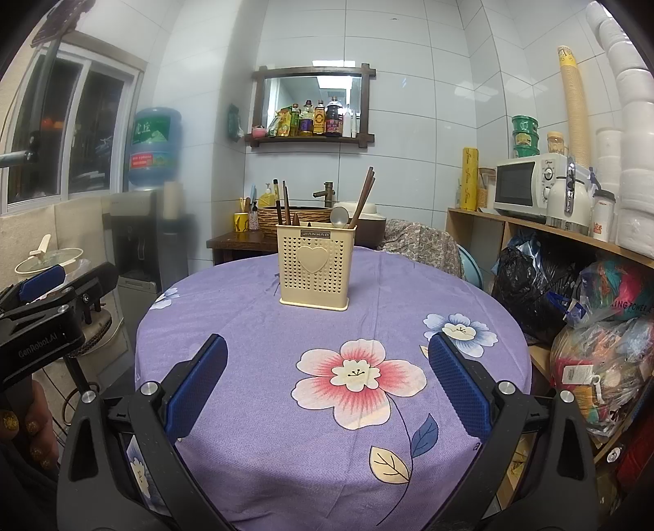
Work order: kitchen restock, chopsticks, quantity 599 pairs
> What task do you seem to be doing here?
I seem to be working with the basket of utensils, perhaps picking up or putting away something in it.
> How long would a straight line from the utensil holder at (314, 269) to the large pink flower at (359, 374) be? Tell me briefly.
Approximately 21.2 cm.
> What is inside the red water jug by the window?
The big jug by the window is blue, not red, and it looks like a water bottle.
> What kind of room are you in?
I'm in a room with white wall tiles that looks like a home kitchen or dining area, with a microwave on a shelf.
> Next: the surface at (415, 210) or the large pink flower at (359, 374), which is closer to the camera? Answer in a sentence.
The large pink flower at (359, 374) is closer to the camera.
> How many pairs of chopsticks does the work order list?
The work order lists 599 pairs of chopsticks.
